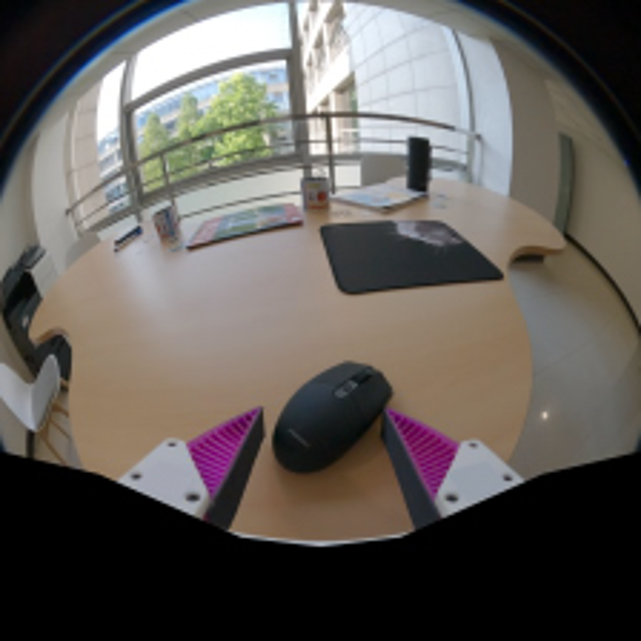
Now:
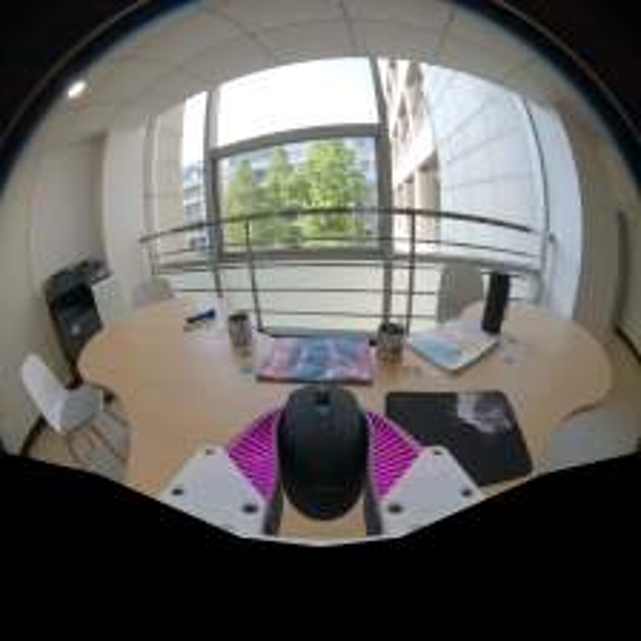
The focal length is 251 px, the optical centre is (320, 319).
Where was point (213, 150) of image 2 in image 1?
[127, 104]
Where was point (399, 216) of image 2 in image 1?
[314, 120]
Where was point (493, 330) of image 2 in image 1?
[420, 188]
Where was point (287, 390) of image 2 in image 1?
[219, 247]
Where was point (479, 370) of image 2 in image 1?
[411, 211]
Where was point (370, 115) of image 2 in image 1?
[283, 43]
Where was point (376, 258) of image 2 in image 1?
[293, 162]
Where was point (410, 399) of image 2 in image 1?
[345, 227]
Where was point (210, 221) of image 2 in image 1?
[127, 167]
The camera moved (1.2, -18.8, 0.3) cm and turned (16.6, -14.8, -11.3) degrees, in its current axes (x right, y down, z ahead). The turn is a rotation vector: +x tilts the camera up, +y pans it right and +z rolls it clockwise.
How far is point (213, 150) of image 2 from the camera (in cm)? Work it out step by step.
In image 1: (127, 104)
Lens distortion: too large to triangulate
Estimated depth ≈ 176.7 cm
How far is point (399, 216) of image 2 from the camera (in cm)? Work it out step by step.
In image 1: (314, 120)
Lens distortion: too large to triangulate
Estimated depth ≈ 171.4 cm
